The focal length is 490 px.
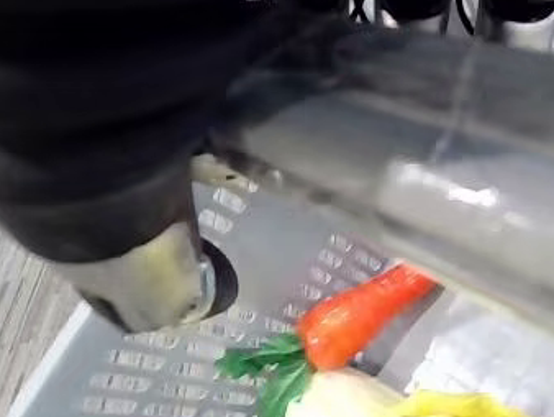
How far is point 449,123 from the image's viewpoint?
66mm

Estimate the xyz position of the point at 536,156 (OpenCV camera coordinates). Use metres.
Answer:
(0.032, -0.006, 0.059)

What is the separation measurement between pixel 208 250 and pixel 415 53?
5.4 centimetres

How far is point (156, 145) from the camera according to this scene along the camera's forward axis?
65mm

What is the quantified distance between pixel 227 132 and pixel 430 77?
0.111 ft

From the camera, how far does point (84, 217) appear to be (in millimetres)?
69

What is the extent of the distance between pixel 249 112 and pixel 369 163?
0.024 meters

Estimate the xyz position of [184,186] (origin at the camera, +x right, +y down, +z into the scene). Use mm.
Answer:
(-13, -3, 74)

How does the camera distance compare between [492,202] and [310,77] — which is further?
[310,77]

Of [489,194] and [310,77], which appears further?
[310,77]

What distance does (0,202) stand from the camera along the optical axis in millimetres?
65

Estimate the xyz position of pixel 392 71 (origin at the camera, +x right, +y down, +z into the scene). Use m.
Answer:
(0.018, -0.021, 0.075)

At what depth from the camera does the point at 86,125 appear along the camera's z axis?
0.191ft

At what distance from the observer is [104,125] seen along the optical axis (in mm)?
60

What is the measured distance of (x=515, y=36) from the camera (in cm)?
10.4

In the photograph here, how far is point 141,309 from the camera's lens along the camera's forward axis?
0.298ft

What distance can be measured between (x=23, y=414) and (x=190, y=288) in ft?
0.666

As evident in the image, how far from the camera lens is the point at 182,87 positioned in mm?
60

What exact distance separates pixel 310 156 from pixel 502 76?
30mm

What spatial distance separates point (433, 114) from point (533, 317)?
3.0cm
